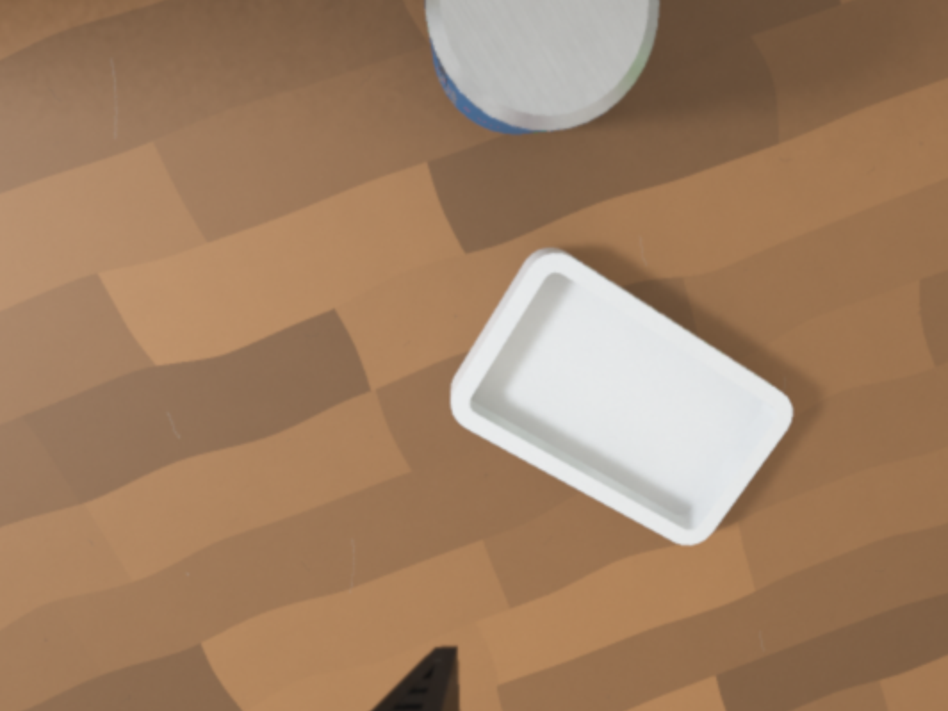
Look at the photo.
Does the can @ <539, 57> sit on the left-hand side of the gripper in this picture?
Yes.

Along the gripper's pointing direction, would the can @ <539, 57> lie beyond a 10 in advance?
No.

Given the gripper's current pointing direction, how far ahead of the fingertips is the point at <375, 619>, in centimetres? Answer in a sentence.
Only counting the approach direction, the point at <375, 619> is forward of the fingertip plane by 27.1 cm.

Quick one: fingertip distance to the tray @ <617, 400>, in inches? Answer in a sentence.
Right now, the tray @ <617, 400> is 10.5 in from the gripper tips.

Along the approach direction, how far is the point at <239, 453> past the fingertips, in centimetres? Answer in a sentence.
In the gripper's forward direction, the gap from the tips to the point at <239, 453> measures 25.3 cm.

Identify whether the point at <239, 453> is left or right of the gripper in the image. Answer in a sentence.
To reach the point at <239, 453>, the hand has to go left.

